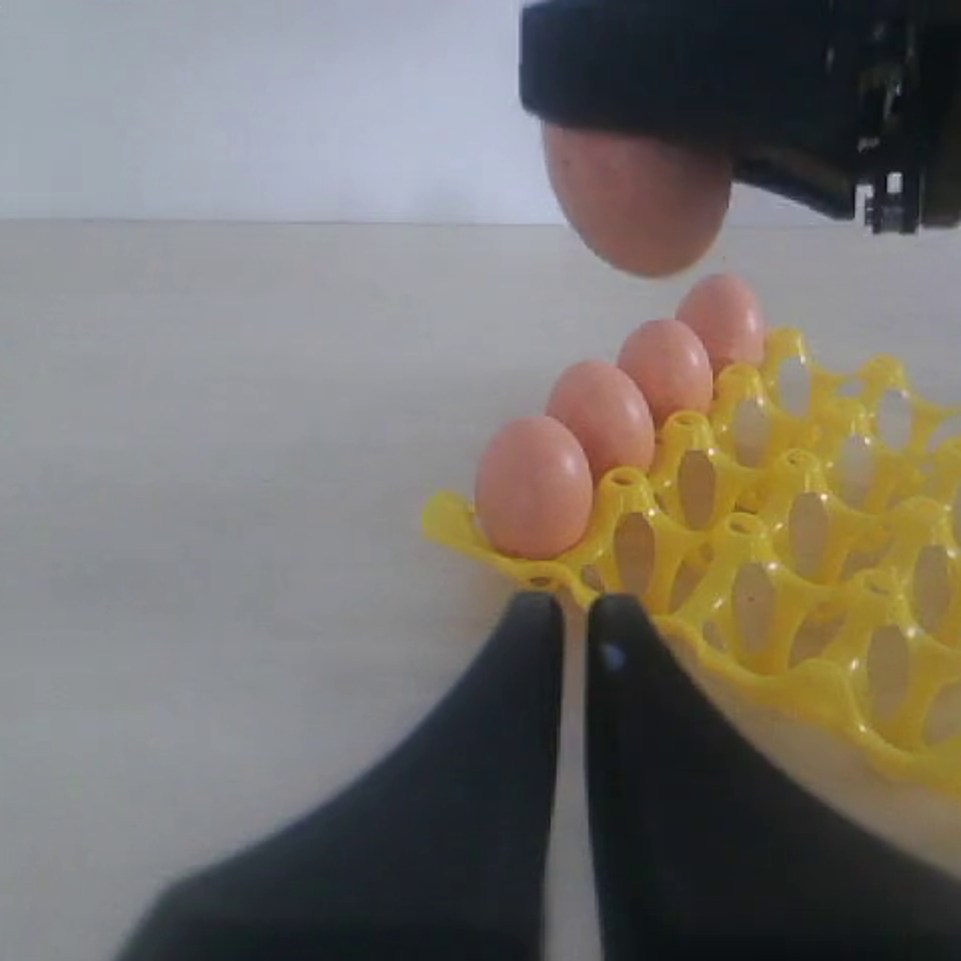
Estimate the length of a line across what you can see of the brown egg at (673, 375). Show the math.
Actual size ~ 3.3 cm
Opposite edges: (643, 327), (696, 410)
Size in pixels = sqrt((696 - 643)**2 + (410 - 327)**2) = 98 px
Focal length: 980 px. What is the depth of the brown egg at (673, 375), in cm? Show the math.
Distance = focal length * actual size / size in pixels = 980 * 3.3 / 98 = 33.0 cm
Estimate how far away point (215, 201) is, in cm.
56.0
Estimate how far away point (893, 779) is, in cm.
26.7
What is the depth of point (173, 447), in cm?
37.6
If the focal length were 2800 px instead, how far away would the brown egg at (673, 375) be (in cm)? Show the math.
Distance = focal length * actual size / size in pixels = 2800 * 3.3 / 98 = 94.3 cm
